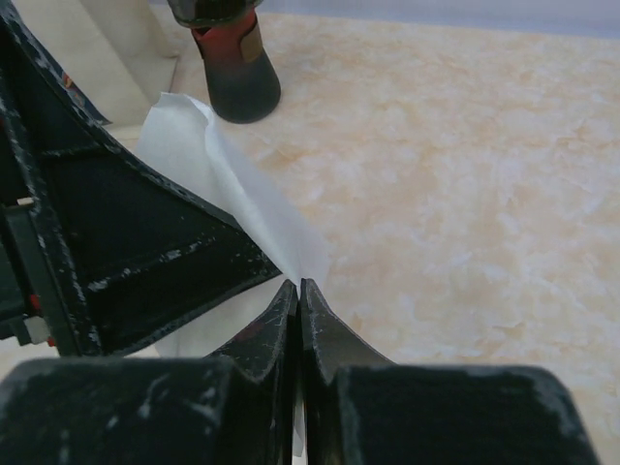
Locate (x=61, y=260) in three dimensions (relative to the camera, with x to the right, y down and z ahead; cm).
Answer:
(-6.7, 0.7, 10.1)

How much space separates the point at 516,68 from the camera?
46.7 centimetres

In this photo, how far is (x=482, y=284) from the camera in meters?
0.354

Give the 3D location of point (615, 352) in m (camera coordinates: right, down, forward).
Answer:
(0.260, 0.099, 0.319)

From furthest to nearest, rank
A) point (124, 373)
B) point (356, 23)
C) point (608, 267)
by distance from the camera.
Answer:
point (356, 23), point (608, 267), point (124, 373)

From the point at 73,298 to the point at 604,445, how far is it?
14.86 inches

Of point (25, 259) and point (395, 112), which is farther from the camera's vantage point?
point (395, 112)

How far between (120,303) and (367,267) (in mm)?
277

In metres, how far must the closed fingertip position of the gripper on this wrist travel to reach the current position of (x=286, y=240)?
0.021

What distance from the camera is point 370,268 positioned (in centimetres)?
37.1

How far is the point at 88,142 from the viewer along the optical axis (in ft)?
0.356

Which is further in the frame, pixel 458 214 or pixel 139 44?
pixel 139 44

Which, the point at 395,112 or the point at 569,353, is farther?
the point at 395,112

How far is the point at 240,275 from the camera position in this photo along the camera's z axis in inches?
5.89

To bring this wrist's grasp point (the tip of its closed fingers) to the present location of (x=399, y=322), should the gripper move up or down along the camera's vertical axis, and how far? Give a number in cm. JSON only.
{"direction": "down", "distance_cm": 5.9}

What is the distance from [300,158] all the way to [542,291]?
279mm

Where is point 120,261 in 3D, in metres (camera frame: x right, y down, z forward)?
(-0.061, 0.008, 0.121)

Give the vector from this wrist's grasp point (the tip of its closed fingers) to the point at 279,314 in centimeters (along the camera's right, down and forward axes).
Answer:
(-0.5, 0.1, -4.6)

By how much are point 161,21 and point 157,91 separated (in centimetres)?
17.6

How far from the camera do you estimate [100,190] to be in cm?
11.5

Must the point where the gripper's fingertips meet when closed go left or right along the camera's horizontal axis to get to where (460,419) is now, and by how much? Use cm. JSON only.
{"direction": "right", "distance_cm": 1.6}

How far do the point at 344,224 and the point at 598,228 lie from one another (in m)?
0.248

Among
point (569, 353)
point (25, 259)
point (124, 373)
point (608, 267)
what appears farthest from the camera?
point (608, 267)

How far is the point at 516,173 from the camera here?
402 millimetres

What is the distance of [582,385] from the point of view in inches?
12.21

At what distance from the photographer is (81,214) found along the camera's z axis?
113mm

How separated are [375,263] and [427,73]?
26.8 centimetres
